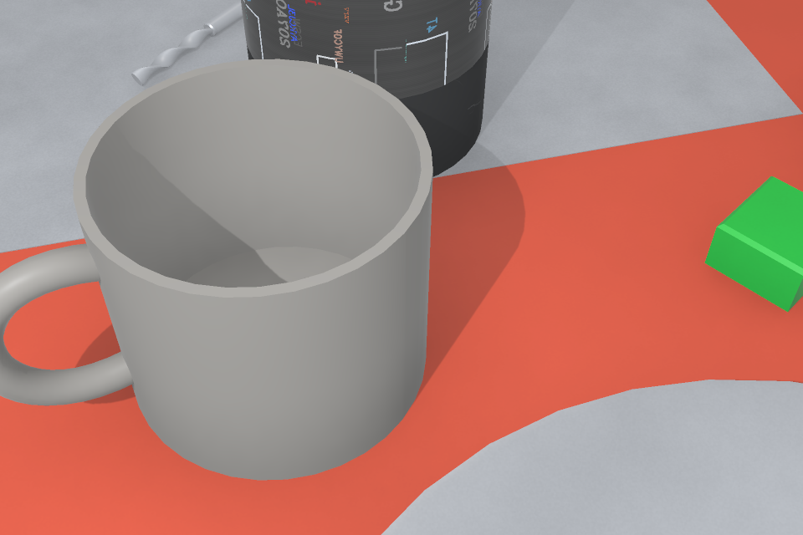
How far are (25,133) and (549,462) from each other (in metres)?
0.240

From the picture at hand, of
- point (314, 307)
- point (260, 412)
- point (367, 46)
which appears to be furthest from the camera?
point (367, 46)

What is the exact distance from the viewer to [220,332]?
0.233 meters

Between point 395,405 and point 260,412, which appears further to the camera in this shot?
point 395,405

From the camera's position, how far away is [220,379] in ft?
0.811

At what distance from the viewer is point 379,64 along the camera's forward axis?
32.2 centimetres

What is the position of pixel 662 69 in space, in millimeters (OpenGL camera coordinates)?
(107, 81, -412)

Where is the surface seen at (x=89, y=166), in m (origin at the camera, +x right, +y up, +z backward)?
(-0.079, 0.026, -0.255)

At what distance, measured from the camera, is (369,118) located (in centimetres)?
28.3

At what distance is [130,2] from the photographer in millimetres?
445

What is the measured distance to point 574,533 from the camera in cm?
25.7

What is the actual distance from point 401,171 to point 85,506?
0.417 feet

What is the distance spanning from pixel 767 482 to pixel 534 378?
72mm

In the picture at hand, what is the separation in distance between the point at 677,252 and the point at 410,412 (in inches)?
4.44

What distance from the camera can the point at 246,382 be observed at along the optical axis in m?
0.247

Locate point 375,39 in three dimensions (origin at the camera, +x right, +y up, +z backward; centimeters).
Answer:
(-0.8, 7.2, -31.5)

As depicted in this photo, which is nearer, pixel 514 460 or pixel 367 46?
pixel 514 460

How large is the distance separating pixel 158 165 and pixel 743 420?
0.588ft

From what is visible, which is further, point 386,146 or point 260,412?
point 386,146

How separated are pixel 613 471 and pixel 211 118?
0.150m

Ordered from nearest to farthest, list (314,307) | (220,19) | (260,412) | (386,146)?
(314,307) → (260,412) → (386,146) → (220,19)

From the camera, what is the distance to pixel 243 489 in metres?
0.279

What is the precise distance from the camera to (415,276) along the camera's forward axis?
25.7 cm
